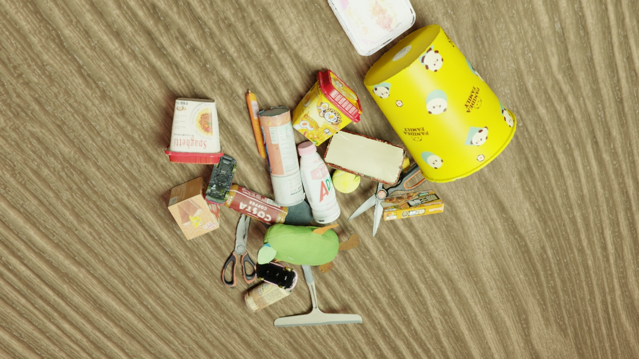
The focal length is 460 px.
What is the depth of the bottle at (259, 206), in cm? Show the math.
Opposite edges: (228, 194), (285, 219)
Physical size across the view ≈ 14.4 cm
Size in pixels = √((285 − 228)² + (219 − 194)²) = 62 px
Distance = focal length × physical size ÷ size in pixels = 460 × 14.4 ÷ 62 = 106.8 cm
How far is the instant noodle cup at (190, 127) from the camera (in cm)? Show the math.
Opposite edges: (194, 98), (194, 163)
Physical size across the view ≈ 13.4 cm
Size in pixels = 163 − 98 = 65 px
Distance = focal length × physical size ÷ size in pixels = 460 × 13.4 ÷ 65 = 94.8 cm
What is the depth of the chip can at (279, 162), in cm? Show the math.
Opposite edges: (272, 107), (292, 206)
Physical size across the view ≈ 22.4 cm
Size in pixels = √((292 − 272)² + (206 − 107)²) = 101 px
Distance = focal length × physical size ÷ size in pixels = 460 × 22.4 ÷ 101 = 102.0 cm
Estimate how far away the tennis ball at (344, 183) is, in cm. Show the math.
Opposite edges: (331, 177), (359, 185)
Physical size across the view ≈ 6.7 cm
Size in pixels = √((359 − 331)² + (185 − 177)²) = 29 px
Distance = focal length × physical size ÷ size in pixels = 460 × 6.7 ÷ 29 = 106.3 cm
